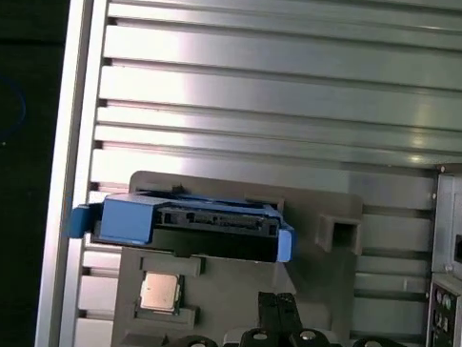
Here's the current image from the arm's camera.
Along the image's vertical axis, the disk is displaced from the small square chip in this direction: up.
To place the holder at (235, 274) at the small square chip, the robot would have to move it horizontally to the left in the image.
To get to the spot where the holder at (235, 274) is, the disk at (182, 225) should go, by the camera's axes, 0.021 meters to the right, 0.070 meters down and 0.145 meters forward.
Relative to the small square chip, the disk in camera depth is closer.
